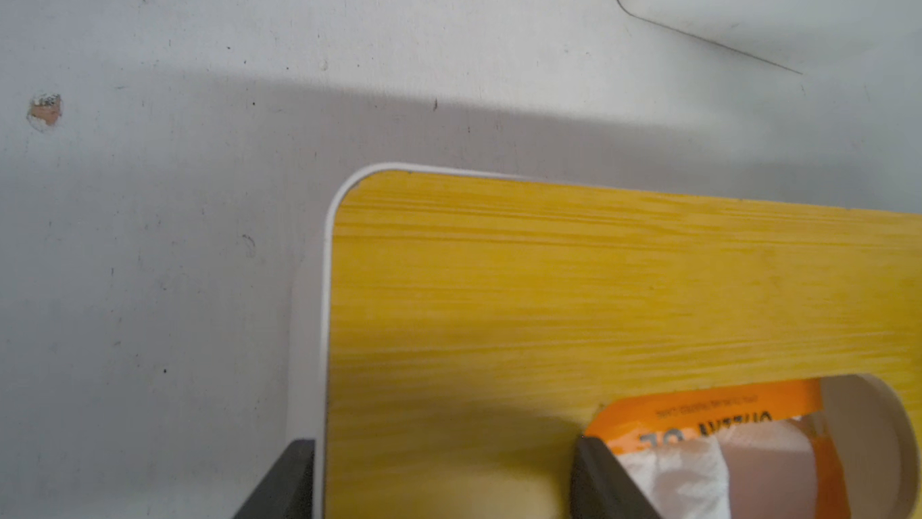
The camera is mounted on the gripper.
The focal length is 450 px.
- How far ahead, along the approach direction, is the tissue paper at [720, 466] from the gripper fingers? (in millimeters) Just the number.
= 12
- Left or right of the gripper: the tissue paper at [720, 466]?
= right
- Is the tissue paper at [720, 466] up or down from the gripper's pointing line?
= down
